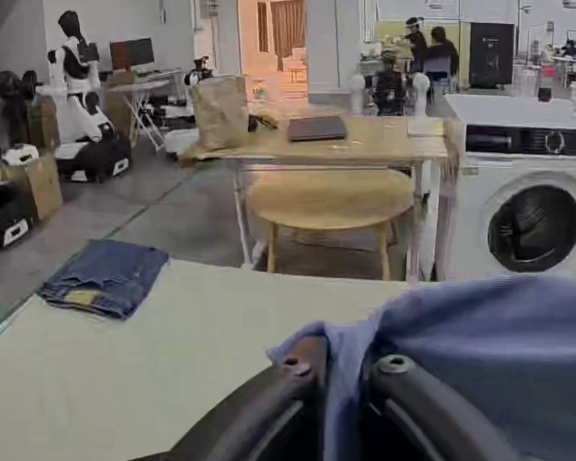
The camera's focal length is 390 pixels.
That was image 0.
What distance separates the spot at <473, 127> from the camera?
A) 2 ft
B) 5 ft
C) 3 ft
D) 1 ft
C)
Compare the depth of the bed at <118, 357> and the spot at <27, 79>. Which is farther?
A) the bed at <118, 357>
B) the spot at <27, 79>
B)
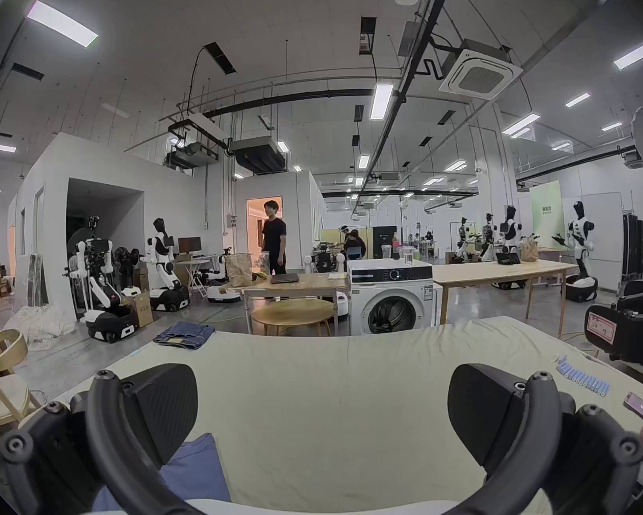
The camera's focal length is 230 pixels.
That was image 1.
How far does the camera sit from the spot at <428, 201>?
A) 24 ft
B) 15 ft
A)
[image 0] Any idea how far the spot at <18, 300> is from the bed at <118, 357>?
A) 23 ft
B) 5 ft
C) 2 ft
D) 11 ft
B)
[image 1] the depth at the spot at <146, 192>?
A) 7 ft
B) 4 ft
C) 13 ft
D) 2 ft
C)
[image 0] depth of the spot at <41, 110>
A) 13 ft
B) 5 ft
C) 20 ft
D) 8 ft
A)
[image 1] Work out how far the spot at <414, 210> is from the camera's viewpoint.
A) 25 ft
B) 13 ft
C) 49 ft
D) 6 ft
A)
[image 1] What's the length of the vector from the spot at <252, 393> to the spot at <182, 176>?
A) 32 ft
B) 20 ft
B)
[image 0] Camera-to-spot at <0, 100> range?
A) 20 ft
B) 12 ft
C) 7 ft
B)
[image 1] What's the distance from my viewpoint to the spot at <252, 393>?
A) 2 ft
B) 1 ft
A)
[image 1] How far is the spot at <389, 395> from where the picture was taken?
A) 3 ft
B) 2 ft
B)
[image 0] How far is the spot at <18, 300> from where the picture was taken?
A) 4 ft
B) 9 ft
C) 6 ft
C)
